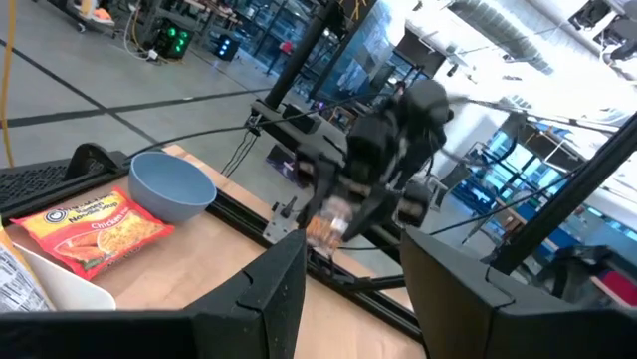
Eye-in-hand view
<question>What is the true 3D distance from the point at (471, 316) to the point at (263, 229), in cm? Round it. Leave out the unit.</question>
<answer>66</answer>
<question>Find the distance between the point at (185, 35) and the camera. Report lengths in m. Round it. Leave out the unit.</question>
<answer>4.30</answer>
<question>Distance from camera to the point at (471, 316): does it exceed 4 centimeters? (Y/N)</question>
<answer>Y</answer>
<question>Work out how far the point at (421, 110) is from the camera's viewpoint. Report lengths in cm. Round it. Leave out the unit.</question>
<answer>39</answer>
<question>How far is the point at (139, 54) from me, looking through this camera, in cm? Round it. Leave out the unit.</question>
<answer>385</answer>
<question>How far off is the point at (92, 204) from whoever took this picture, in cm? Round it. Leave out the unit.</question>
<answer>45</answer>
